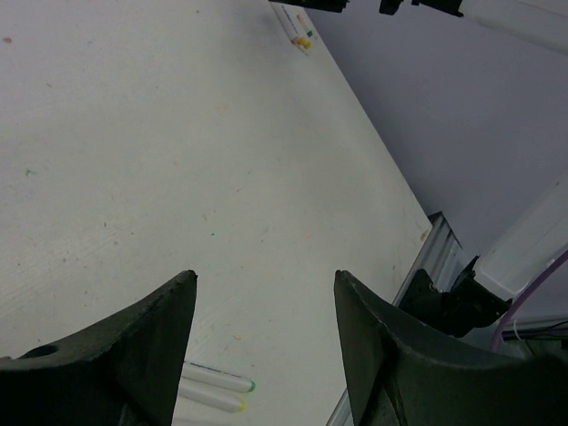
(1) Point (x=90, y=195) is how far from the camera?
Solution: 12.3 inches
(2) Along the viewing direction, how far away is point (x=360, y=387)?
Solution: 4.1 inches
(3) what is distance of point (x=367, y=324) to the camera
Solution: 3.7 inches
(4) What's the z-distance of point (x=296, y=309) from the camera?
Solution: 16.6 inches
